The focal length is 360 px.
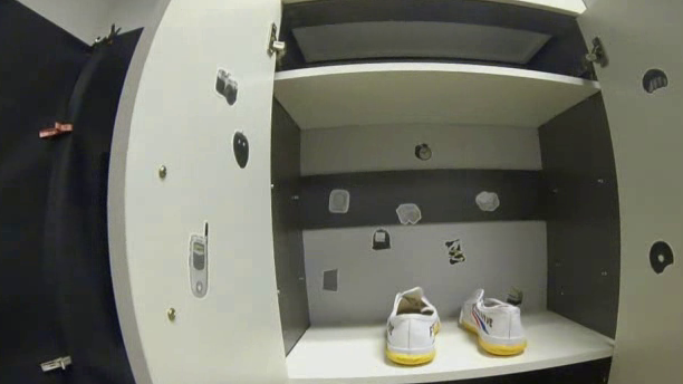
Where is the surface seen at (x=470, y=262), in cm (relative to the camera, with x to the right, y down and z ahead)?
(24.7, 14.9, 63.7)

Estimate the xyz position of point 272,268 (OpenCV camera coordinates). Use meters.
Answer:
(-0.082, 0.098, 0.401)

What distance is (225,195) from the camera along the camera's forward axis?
0.303 meters

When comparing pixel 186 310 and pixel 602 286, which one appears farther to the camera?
pixel 602 286

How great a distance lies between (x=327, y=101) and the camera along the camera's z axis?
569 mm

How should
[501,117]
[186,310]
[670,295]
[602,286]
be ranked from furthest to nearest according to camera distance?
1. [501,117]
2. [602,286]
3. [670,295]
4. [186,310]

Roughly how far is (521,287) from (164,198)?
2.162 ft

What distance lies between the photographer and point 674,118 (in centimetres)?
25.3

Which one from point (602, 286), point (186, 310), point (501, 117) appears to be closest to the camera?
point (186, 310)

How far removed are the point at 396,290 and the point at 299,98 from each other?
426mm

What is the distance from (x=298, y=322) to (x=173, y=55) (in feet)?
1.588

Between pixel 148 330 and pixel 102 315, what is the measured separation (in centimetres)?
80.8

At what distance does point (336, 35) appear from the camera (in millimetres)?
613

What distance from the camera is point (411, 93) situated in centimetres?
54.1

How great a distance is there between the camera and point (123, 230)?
16.7 cm

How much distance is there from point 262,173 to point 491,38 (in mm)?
517

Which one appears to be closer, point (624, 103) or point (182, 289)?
point (182, 289)

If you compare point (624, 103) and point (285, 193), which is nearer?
point (624, 103)

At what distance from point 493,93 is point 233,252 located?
1.513ft

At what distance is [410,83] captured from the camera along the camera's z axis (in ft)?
1.655

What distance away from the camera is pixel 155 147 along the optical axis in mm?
199

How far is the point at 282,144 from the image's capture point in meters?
0.561

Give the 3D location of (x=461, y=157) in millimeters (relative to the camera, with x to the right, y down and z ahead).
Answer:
(231, -83, 674)
